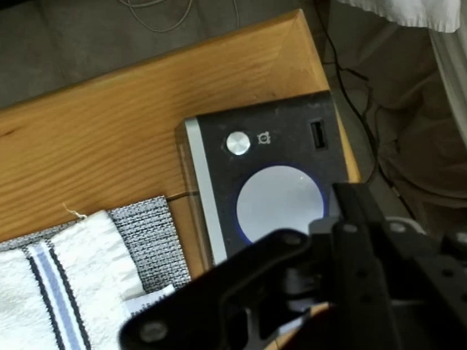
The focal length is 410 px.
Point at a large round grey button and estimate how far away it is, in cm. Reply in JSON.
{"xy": [281, 202], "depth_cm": 18.7}
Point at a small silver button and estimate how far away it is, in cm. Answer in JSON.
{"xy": [237, 143], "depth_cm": 18.5}
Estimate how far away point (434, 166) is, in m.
0.728
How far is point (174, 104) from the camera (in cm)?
24.7
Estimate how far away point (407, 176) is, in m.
0.809
